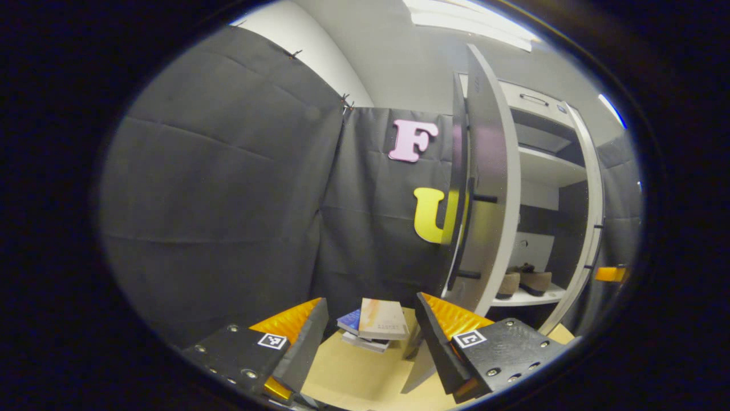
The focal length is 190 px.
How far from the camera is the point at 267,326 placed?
76 mm

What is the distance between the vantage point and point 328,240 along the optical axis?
2.532ft

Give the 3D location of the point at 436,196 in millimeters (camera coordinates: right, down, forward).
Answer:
(254, -44, 620)

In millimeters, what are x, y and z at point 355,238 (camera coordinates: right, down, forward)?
(-42, 143, 734)

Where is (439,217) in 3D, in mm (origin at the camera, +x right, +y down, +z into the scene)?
(263, 42, 609)

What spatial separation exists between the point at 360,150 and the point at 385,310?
71.1cm

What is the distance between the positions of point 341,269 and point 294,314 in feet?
2.213

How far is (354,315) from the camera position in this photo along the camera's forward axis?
41.7 centimetres

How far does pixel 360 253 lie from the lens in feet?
2.356

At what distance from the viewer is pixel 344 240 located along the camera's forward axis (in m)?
0.749

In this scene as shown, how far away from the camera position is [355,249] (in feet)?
2.385

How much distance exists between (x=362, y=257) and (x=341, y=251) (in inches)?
3.74

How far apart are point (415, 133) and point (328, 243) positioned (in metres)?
0.668

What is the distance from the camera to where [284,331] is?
3.00 inches

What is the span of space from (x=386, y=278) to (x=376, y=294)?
93 millimetres

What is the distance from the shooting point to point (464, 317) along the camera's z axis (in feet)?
0.272

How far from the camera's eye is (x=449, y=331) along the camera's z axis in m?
0.072
